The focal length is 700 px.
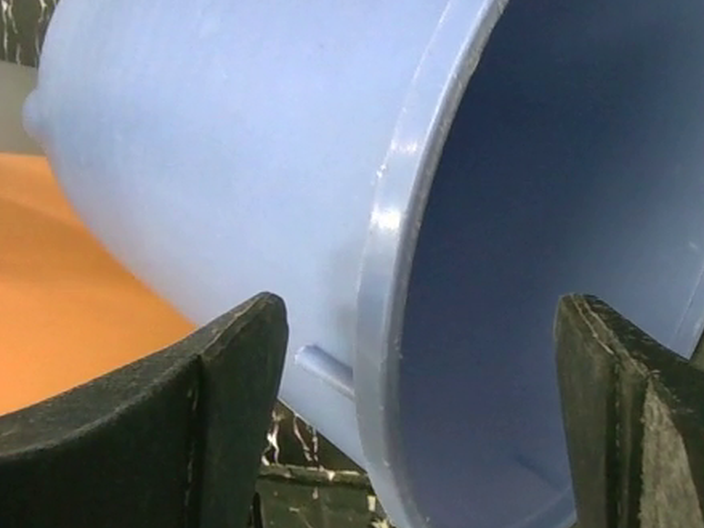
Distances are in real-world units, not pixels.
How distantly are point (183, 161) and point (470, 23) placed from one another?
4.32 inches

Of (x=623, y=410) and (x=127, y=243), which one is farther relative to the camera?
(x=127, y=243)

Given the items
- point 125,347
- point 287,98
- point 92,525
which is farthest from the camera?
point 125,347

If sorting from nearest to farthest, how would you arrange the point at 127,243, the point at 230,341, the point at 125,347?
1. the point at 230,341
2. the point at 127,243
3. the point at 125,347

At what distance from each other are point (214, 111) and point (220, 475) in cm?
11.7

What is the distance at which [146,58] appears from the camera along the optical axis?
0.770ft

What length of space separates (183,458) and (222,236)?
0.113m

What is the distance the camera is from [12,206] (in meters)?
0.438

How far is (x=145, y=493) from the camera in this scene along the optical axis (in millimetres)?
88

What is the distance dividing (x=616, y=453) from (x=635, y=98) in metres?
0.223

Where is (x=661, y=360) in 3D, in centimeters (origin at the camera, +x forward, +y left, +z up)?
(9.8, -4.6, -1.4)

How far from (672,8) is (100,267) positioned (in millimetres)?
360

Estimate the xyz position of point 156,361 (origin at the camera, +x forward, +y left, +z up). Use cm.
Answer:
(10.9, 2.8, -1.4)

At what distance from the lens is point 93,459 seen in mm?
77

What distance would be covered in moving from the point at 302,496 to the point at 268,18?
16.24 inches

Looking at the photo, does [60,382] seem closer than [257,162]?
No

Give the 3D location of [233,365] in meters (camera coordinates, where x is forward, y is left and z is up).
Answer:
(0.120, 0.019, -0.016)

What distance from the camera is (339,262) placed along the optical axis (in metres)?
0.165

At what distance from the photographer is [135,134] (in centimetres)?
24.1

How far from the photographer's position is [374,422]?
0.524 ft

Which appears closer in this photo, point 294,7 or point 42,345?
point 294,7

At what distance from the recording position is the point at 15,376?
16.87 inches

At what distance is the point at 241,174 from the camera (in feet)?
0.635
